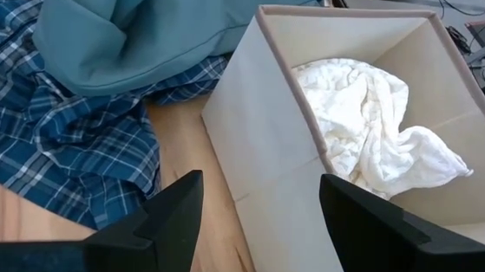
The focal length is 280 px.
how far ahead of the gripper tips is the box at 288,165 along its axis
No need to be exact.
approximately 13 cm

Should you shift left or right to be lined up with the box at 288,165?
right

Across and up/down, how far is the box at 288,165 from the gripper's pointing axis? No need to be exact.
3 cm right, 6 cm down

